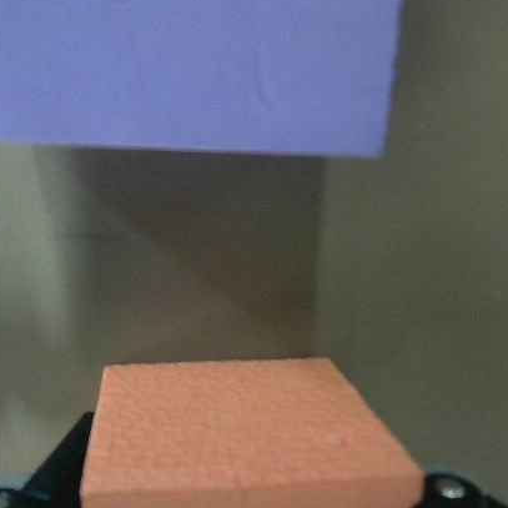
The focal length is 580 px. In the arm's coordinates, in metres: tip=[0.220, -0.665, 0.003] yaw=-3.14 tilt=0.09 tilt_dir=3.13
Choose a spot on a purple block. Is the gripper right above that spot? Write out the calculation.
Purple block: at (179, 66)
Going straight down, the gripper lands at: (223, 431)
Error right in the image ~ -0.015 m
Error up in the image ~ 0.085 m
Image right, in the arm's axes = (cos(yaw), sin(yaw)) = (cos(-3.14), sin(-3.14)) = (-1.000, -0.002)
Image up, in the arm's axes = (-sin(yaw), cos(yaw)) = (0.002, -1.000)
Move = error right * image right + error up * image up = -0.015 * (-1.000, -0.002) + 0.085 * (0.002, -1.000) = (0.015, -0.085) m
Target = tip + move = (0.220, -0.665) + (0.015, -0.085) = (0.235, -0.750) m
Distance to move = sqrt(0.015**2 + (-0.085)**2) = 0.086 m
Lined up (within 0.02 m)? 0.086 >= 0.02, so no
